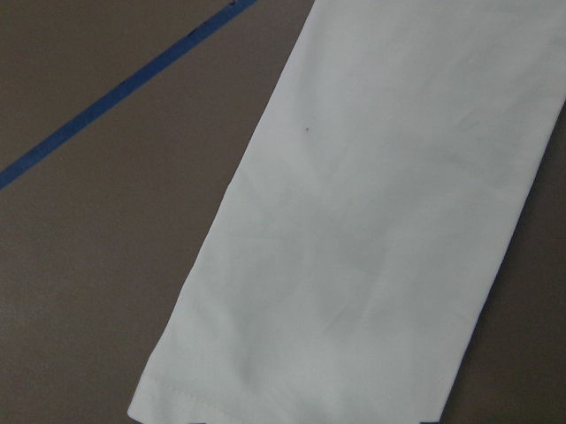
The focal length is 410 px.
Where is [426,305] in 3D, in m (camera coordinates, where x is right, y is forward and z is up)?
(0.060, 0.173, -0.038)

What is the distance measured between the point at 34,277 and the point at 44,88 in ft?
0.371

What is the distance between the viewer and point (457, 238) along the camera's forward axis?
0.178 meters

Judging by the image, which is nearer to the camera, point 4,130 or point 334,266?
point 334,266

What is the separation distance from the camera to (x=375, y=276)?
0.180 meters

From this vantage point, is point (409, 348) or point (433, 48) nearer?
point (409, 348)

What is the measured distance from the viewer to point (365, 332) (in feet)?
0.576

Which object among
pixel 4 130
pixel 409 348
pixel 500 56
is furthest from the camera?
pixel 4 130

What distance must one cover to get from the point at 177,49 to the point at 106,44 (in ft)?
0.152

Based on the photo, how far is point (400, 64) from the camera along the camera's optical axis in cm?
20.6

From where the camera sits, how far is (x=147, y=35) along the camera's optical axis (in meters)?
0.241

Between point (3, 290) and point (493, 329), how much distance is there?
0.235 metres

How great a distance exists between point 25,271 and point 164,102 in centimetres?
11.5

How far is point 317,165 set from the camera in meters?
0.199

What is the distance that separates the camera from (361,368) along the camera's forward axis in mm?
172

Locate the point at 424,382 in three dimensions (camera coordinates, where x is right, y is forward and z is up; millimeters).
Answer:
(57, 166, -68)

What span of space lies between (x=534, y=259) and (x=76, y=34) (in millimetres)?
277

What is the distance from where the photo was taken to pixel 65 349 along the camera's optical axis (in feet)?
0.649

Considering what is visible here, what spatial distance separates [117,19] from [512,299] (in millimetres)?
260

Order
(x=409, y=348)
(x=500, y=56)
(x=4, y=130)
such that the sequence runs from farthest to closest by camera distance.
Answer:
(x=4, y=130)
(x=500, y=56)
(x=409, y=348)

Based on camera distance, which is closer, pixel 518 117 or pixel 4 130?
pixel 518 117

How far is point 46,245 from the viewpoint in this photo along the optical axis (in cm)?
21.5

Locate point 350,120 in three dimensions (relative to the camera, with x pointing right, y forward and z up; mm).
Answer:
(33, 202, 46)
